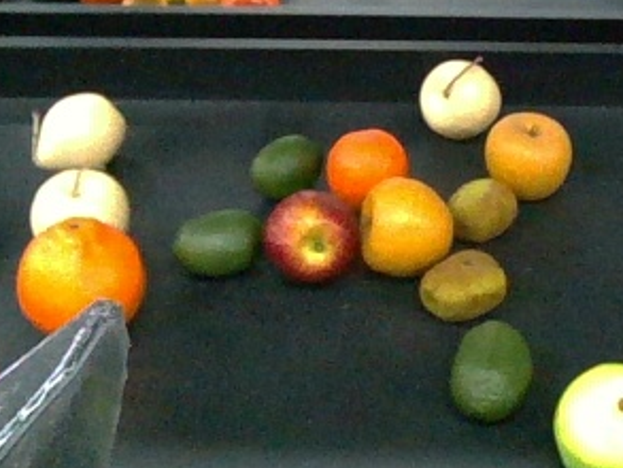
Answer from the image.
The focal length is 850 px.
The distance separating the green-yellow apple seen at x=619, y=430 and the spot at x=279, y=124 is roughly 542mm.
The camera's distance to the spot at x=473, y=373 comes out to 596mm.
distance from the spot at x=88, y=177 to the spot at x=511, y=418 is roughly 417mm
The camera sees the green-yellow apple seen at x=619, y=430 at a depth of 525mm.
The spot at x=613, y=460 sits 521mm from the camera.
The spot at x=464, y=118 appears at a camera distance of 882mm.
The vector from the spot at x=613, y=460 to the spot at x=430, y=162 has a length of 420mm.
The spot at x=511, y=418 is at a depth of 609mm.
